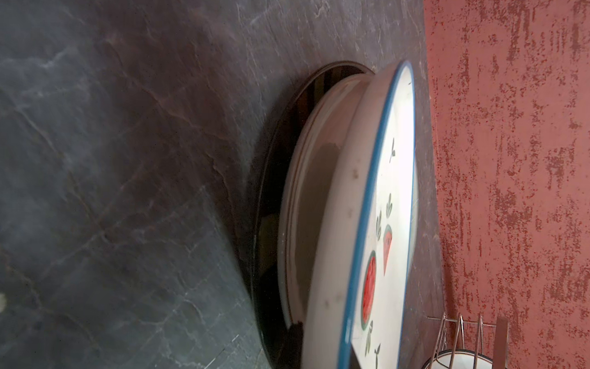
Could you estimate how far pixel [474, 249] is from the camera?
About 20.0 inches.

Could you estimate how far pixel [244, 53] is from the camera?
About 6.0 inches.

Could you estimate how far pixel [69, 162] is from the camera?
About 4.0 inches.

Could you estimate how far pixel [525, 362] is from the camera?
About 20.7 inches.

